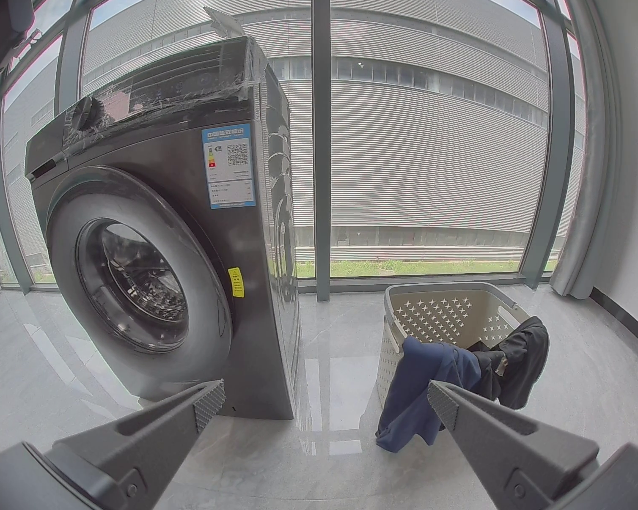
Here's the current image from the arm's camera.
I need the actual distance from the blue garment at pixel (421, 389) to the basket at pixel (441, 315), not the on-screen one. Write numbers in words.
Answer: Thirteen inches
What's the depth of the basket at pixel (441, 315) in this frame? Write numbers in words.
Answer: Twenty-four inches
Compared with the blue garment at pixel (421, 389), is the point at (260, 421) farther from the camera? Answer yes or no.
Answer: Yes
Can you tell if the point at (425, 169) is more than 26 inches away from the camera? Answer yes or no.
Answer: Yes
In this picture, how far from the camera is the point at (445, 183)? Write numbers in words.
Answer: Forty-one inches
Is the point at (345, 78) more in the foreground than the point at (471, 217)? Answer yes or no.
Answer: Yes
